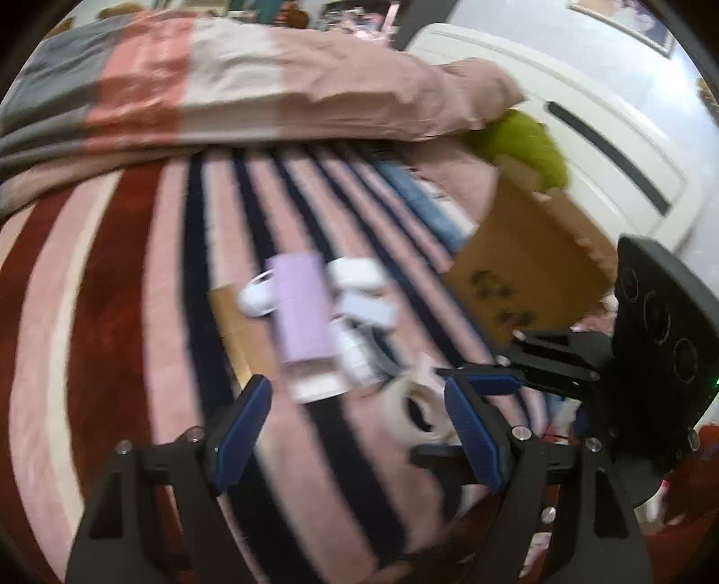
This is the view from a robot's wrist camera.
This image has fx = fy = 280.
* **depth to the spot at (513, 90) (inches):** 19
* **the spot at (460, 232) rearward offset from the spot at (354, 297) (inches):** 8
* **the spot at (425, 119) vs the spot at (458, 335) nearer:** spot at (458, 335)
* **the spot at (341, 215) depth from viewpoint (inches):** 14
* **est. distance the spot at (354, 297) to the spot at (341, 215) (inches):** 6
